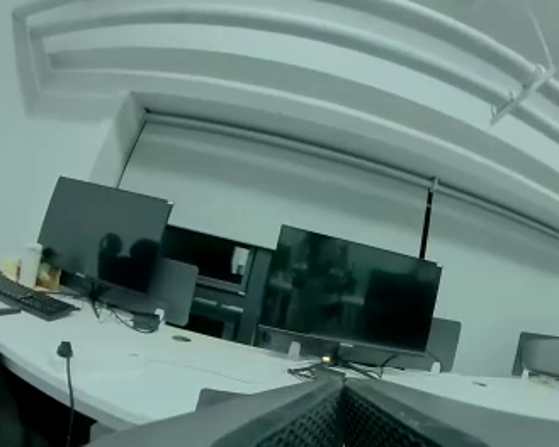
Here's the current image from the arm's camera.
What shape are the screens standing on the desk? They are rectangular.
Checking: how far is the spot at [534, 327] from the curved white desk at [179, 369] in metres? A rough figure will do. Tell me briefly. approx 1.98 m
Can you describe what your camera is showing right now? A tilted, wide-angle view of an office shows dark monitors on a white desk with a keyboard and cables, in front of a window with its blinds down.
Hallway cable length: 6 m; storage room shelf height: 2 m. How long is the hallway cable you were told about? The hallway cable is 6 m long.
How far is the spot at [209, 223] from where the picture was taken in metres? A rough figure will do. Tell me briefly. About 1.30 m.
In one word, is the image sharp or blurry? Blurry
